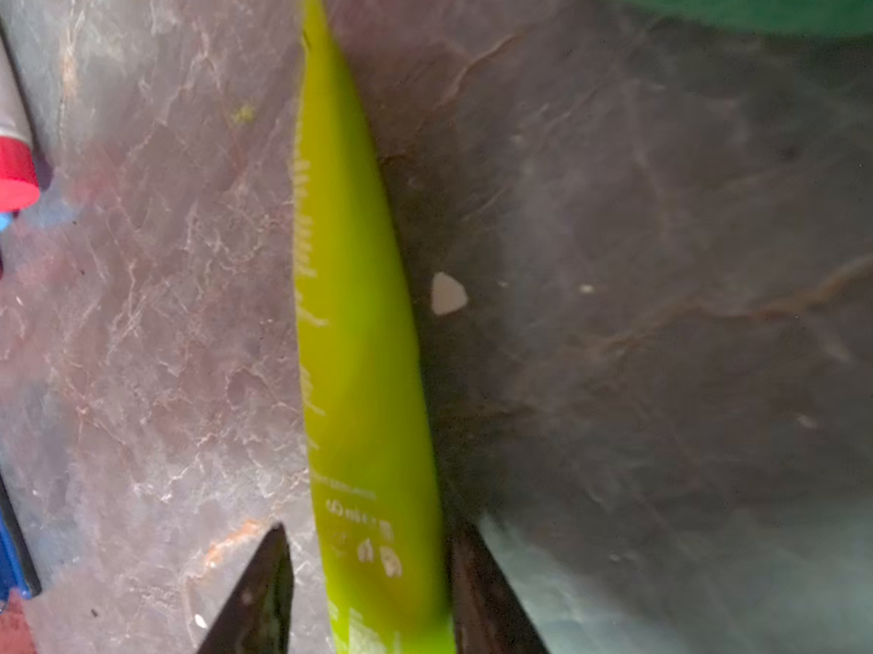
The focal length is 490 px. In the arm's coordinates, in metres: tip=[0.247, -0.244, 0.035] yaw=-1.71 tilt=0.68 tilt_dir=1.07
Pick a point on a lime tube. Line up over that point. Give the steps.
Lime tube: pixel (377, 507)
Spot straight below the gripper: (371, 550)
Gap right in the picture ≈ 0.003 m
Gap up in the picture ≈ 0.010 m
Picture right, in the arm's axes = (cos(yaw), sin(yaw)) = (cos(-1.71), sin(-1.71)) = (-0.139, -0.990)
Picture up, in the arm's axes = (-sin(yaw), cos(yaw)) = (0.990, -0.139)
Move = gap right · picture right + gap up · picture up = 0.003 · (-0.139, -0.990) + 0.010 · (0.990, -0.139) = (0.009, -0.004) m
Goal = tip + move = (0.247, -0.244) + (0.009, -0.004) = (0.256, -0.248) m
Distance to move = √(0.009² + (-0.004)²) = 0.010 m
Lined up to begin with (within 0.02 m)? 0.010 < 0.02, so yes
